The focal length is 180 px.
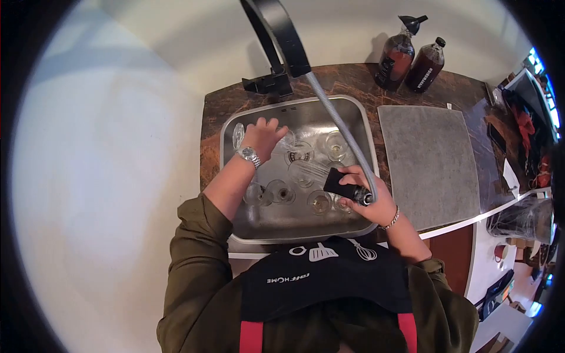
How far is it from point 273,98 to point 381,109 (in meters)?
0.348

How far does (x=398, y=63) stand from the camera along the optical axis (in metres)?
0.347

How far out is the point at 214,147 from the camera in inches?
22.29

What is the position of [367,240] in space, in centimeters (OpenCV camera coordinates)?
(22.1, 16.2, 46.3)

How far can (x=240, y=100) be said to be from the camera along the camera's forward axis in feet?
1.872

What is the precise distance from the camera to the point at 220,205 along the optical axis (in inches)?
12.30

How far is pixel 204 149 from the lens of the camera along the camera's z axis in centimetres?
57.5

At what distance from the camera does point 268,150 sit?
41.3 cm

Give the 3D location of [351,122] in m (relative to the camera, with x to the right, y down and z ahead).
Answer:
(0.213, -0.210, 0.578)

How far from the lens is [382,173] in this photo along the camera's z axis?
1.509ft

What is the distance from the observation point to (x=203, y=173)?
0.568 m

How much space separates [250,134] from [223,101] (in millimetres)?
307

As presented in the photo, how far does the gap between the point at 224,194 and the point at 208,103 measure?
0.478 m

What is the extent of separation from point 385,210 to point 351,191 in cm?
7.6

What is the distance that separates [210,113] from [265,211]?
424 mm

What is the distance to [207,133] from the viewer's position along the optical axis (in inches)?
22.88

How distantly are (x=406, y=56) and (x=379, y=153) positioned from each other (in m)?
0.301

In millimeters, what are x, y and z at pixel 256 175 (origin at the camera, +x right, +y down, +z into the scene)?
(-127, -31, 676)
